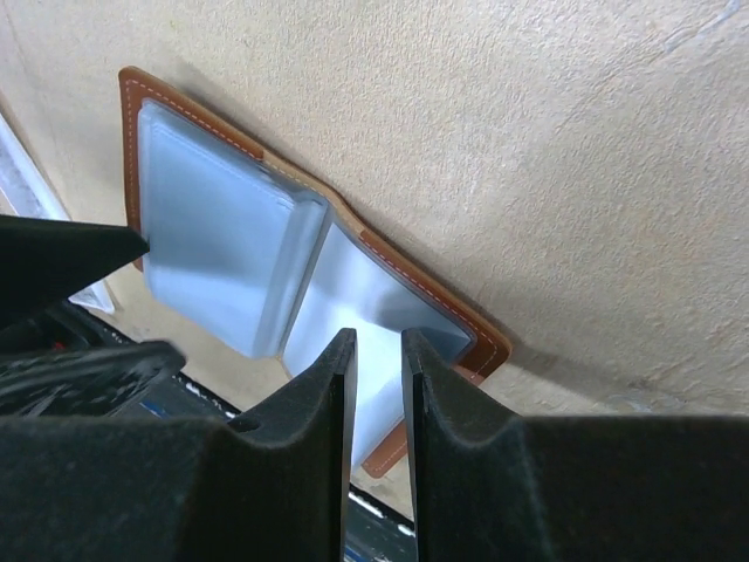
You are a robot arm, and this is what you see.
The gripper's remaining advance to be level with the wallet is 30 millimetres.
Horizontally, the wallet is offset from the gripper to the left.
